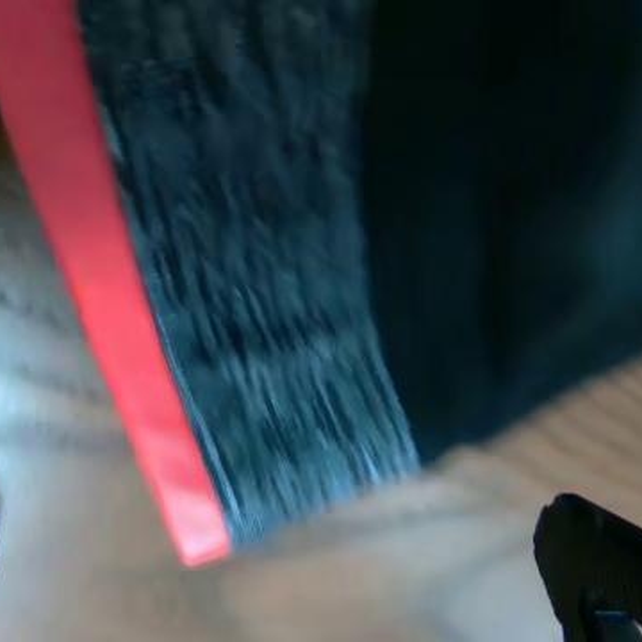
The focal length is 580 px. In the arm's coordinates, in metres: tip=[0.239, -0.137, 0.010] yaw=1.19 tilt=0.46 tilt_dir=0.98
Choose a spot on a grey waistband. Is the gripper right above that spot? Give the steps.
Grey waistband: pixel (264, 321)
Going straight down, the gripper lands at: (216, 445)
Error right in the image ≈ 0.010 m
Error up in the image ≈ 0.026 m
Image right, in the arm's axes = (cos(yaw), sin(yaw)) = (cos(1.19), sin(1.19)) = (0.372, 0.928)
Image up, in the arm's axes = (-sin(yaw), cos(yaw)) = (-0.928, 0.372)
Move = error right × image right + error up × image up = 0.010 × (0.372, 0.928) + 0.026 × (-0.928, 0.372) = (-0.020, 0.019) m
Goal = tip + move = (0.239, -0.137) + (-0.020, 0.019) = (0.219, -0.118) m
Length of the move = √((-0.020)² + 0.019²) = 0.028 m
Lined up (within 0.02 m)? 0.028 ≥ 0.02, so no
